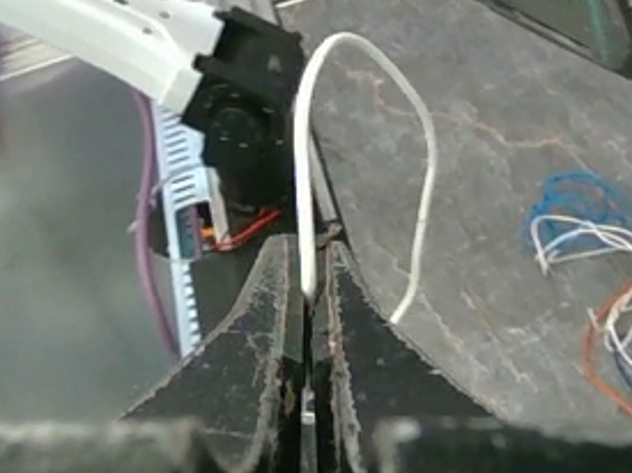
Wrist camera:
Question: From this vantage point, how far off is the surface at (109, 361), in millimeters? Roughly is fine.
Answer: 640

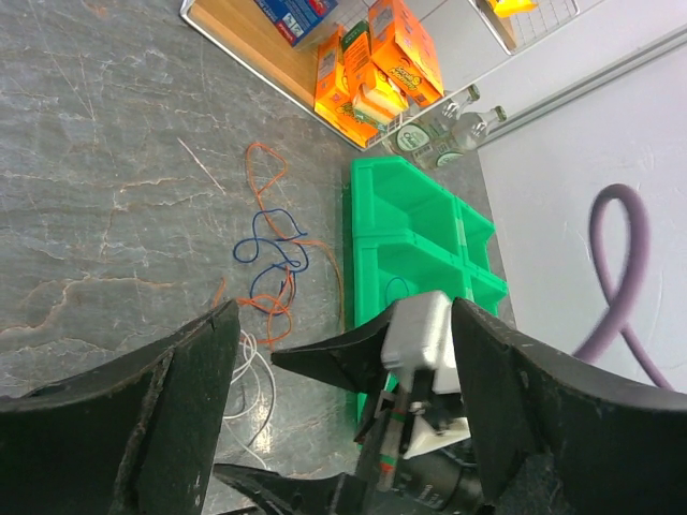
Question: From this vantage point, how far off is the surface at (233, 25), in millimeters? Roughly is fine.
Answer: 501

